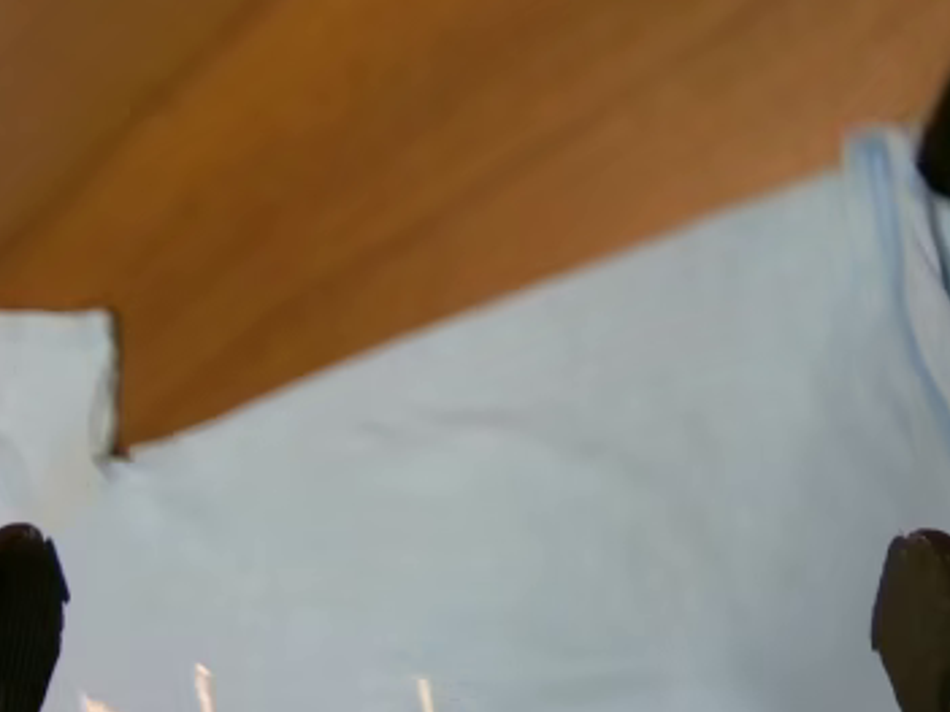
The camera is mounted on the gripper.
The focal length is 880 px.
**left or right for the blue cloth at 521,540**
right

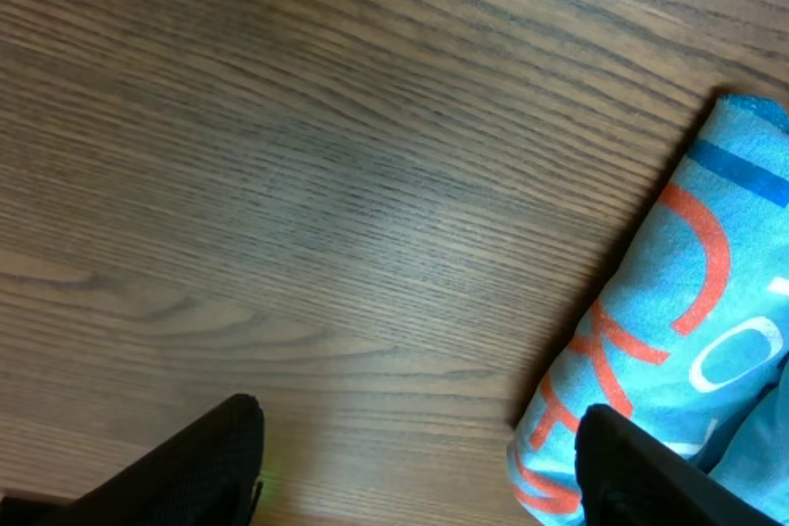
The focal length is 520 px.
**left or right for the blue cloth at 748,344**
right

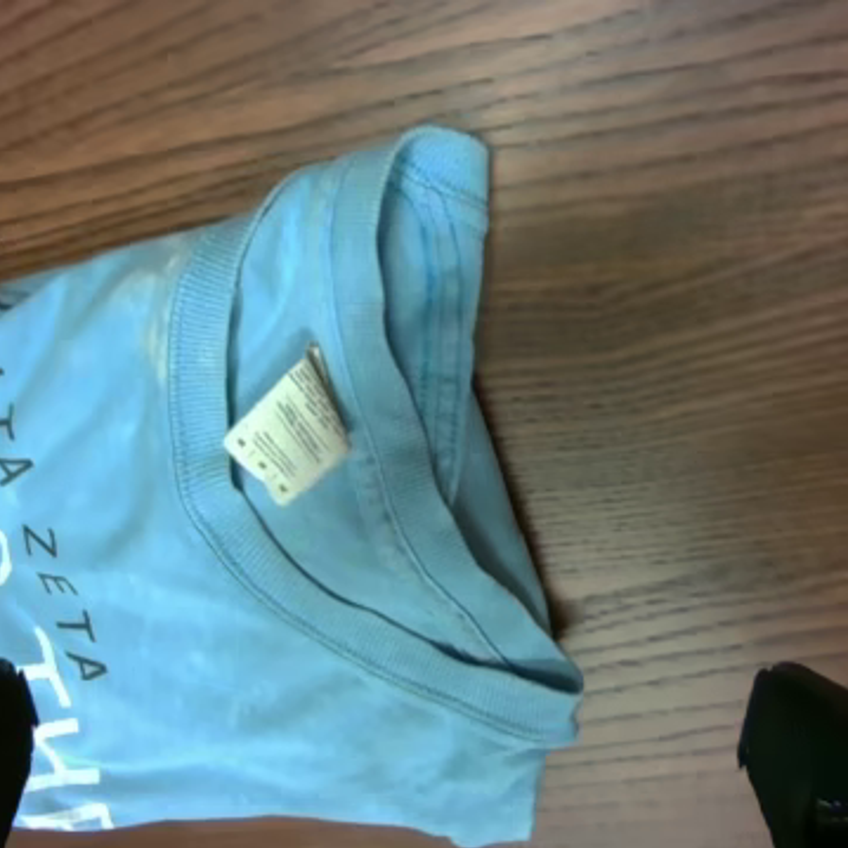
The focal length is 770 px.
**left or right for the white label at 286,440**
left

